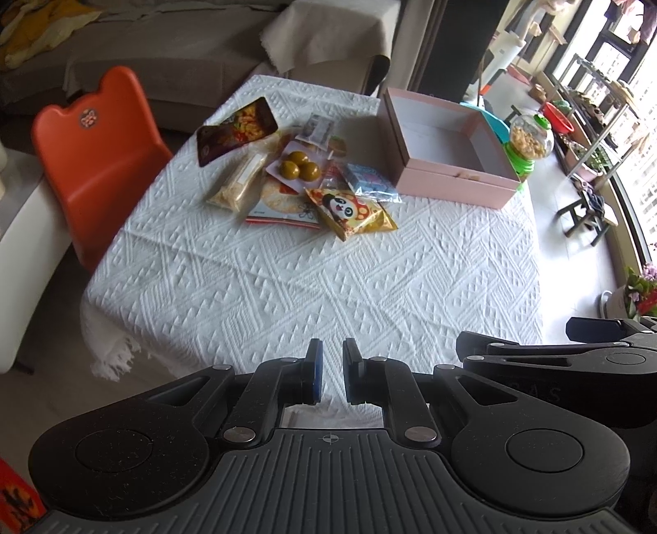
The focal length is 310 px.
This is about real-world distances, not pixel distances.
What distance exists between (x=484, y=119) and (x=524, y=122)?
8.6cm

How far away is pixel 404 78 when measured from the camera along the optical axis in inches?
39.11

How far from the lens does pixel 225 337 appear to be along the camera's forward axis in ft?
0.983

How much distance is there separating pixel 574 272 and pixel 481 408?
5.504 ft

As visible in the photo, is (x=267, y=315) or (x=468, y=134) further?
(x=468, y=134)

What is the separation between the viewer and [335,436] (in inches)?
2.40

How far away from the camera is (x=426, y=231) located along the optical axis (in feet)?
1.321

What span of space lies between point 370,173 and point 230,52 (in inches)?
29.20

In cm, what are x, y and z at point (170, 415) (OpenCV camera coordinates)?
(-3.9, 3.5, 6.2)

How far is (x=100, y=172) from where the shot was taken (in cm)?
61.1

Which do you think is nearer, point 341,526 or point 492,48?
point 341,526

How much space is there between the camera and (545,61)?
2318 millimetres

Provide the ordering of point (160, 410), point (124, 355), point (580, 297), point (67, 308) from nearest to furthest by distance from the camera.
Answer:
point (160, 410)
point (124, 355)
point (67, 308)
point (580, 297)

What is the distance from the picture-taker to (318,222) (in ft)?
1.195

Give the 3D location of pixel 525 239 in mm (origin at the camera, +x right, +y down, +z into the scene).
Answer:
(324, -53, 433)

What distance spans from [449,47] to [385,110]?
2.804 feet

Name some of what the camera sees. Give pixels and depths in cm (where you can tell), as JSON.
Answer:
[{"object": "pink box", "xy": [448, 164]}, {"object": "counter", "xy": [312, 288], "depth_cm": 34.0}]

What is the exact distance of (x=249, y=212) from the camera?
0.357 meters
